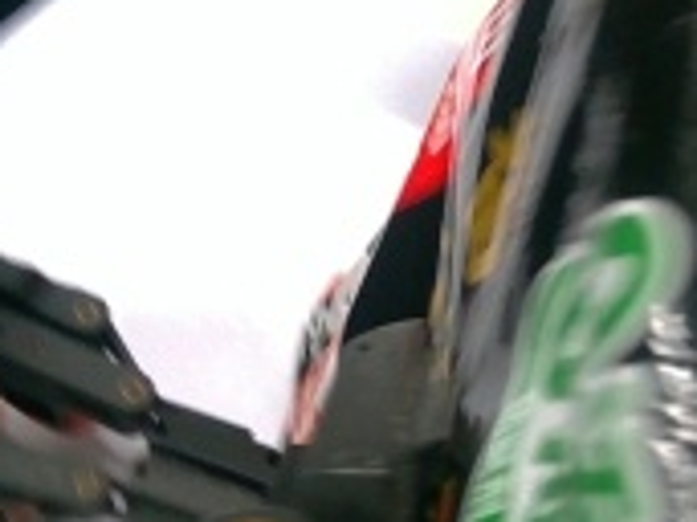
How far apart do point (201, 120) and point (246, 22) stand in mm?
54

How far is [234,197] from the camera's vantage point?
12.47 inches

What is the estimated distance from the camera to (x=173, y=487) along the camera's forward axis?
0.20 m

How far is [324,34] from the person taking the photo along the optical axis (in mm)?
352

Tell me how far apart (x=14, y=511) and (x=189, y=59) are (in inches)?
8.69

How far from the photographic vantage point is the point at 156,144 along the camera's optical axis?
1.159 ft

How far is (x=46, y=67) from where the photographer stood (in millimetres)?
423

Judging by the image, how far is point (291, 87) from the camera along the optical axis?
1.118ft

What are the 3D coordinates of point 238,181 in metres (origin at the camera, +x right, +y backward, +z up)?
(-0.036, -0.321, 0.027)

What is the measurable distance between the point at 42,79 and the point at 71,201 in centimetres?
8.8

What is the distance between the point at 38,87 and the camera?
0.41 meters

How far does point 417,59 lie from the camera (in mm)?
320

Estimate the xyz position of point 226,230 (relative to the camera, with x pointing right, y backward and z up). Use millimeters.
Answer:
(-39, -309, 10)

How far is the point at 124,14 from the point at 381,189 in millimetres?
193

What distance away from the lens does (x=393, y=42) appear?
13.03 inches

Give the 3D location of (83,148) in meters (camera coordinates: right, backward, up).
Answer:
(-0.101, -0.372, 0.043)

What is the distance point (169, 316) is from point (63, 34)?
195 millimetres
